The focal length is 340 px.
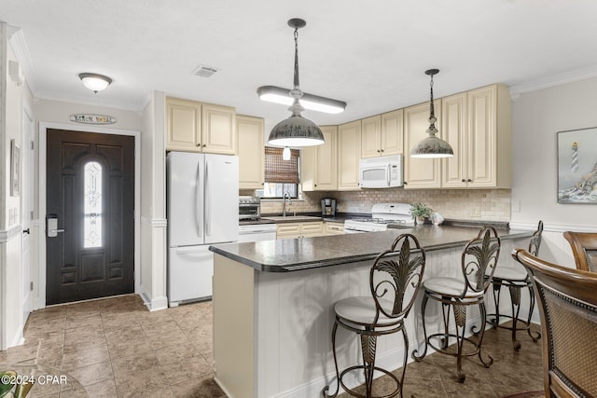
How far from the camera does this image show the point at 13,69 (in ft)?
8.25

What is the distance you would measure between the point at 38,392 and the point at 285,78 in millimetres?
2912

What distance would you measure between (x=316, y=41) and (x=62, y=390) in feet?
8.04

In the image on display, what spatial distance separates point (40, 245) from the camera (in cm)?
376

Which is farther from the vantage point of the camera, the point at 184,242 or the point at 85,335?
the point at 184,242

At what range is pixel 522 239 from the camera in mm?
3322

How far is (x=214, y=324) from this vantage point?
2.32 meters

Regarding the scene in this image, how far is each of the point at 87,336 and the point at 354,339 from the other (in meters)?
2.38

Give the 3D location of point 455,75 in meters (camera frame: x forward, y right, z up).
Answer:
(3.19, 1.48, 1.16)

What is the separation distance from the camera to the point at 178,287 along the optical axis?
3836 millimetres

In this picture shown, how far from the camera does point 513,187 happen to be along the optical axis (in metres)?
3.52

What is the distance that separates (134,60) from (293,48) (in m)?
1.37

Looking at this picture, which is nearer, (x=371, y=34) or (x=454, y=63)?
(x=371, y=34)

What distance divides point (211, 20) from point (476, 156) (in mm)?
2859

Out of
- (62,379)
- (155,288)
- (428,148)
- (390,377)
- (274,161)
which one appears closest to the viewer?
(62,379)

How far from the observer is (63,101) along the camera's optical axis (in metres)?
3.89

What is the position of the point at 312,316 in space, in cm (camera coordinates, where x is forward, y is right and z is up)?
(203, 9, -70)

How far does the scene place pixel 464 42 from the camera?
251cm

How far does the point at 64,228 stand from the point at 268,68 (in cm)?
299

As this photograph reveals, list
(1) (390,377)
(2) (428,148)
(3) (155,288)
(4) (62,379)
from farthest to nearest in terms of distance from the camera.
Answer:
(3) (155,288)
(2) (428,148)
(1) (390,377)
(4) (62,379)

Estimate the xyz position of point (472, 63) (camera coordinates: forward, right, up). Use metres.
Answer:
(2.91, 1.50, 1.16)

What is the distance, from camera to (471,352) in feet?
8.64

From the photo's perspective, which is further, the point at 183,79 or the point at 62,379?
the point at 183,79
